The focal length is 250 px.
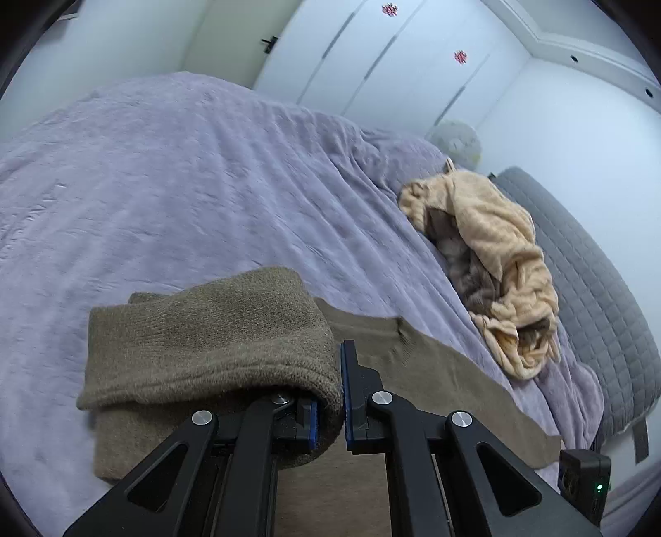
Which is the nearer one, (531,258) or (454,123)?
(531,258)

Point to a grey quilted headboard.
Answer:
[587,289]

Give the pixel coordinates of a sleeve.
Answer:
(207,339)

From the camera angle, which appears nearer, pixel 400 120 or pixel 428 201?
pixel 428 201

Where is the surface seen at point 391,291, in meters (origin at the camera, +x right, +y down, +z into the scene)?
(0.094, 0.017, 0.391)

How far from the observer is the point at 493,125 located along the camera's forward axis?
158.4cm

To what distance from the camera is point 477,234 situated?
1.683 ft

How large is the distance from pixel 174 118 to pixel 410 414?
0.68 meters

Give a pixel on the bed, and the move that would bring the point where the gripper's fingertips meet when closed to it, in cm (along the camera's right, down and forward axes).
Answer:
[165, 186], offset (-23.3, -16.8, 15.4)

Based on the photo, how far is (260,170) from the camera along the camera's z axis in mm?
448

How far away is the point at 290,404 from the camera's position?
0.247 feet

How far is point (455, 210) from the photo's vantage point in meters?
0.56

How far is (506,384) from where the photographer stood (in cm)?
38.2

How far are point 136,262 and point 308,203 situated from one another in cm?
31.3

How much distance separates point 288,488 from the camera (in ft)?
0.50

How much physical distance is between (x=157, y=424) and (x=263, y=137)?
640 millimetres

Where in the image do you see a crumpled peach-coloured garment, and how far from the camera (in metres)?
[492, 256], 0.481 metres

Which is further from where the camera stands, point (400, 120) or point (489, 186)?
point (400, 120)

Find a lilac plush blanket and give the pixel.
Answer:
[124, 145]

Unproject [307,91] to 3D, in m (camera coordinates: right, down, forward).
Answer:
(-0.182, -1.466, 1.560)

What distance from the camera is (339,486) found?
0.17 meters

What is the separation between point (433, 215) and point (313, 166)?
339 mm
